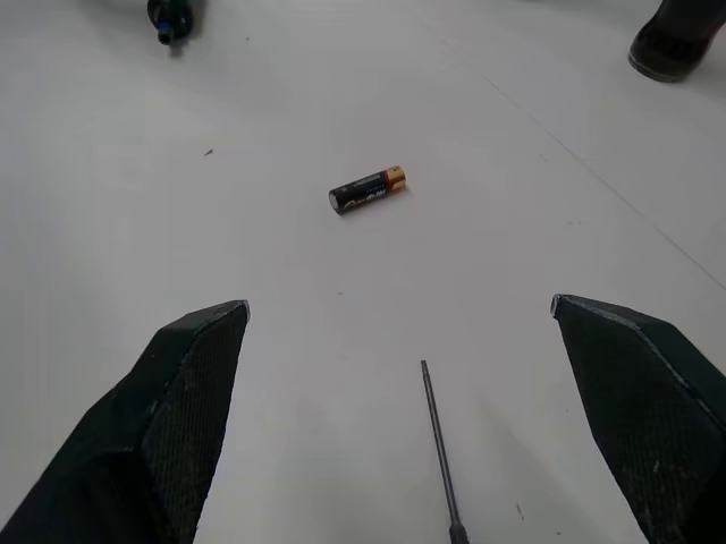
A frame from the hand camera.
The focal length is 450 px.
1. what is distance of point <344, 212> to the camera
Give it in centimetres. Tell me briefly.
About 24.9 cm from the camera.
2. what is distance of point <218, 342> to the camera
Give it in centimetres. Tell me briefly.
About 8.4 cm from the camera.
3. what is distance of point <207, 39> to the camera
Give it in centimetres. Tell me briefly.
About 34.5 cm from the camera.
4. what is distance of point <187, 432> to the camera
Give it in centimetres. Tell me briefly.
About 6.8 cm from the camera.
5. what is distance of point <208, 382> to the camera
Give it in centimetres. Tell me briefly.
About 7.7 cm from the camera.
